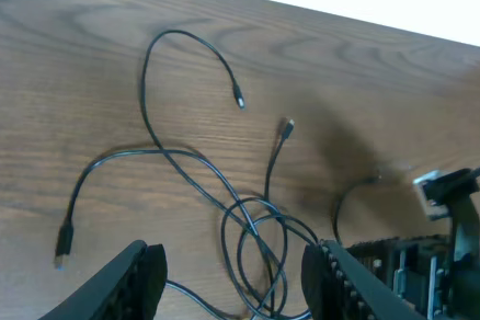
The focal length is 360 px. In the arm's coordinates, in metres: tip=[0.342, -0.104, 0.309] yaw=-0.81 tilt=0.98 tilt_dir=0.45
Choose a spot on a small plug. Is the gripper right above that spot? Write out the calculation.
Small plug: pixel (64, 242)
Spot straight below the gripper: (102, 295)
Error right in the image ≈ -0.045 m
Error up in the image ≈ 0.047 m
Image right, in the arm's axes = (cos(yaw), sin(yaw)) = (cos(-0.81), sin(-0.81)) = (0.689, -0.724)
Image up, in the arm's axes = (-sin(yaw), cos(yaw)) = (0.724, 0.689)
Move = error right * image right + error up * image up = -0.045 * (0.689, -0.724) + 0.047 * (0.724, 0.689) = (0.003, 0.065) m
New position = tip + move = (0.342, -0.104) + (0.003, 0.065) = (0.345, -0.039) m
Length of the move = sqrt(0.003^2 + 0.065^2) = 0.065 m
Lined up (within 0.02 m)? 0.065 >= 0.02, so no
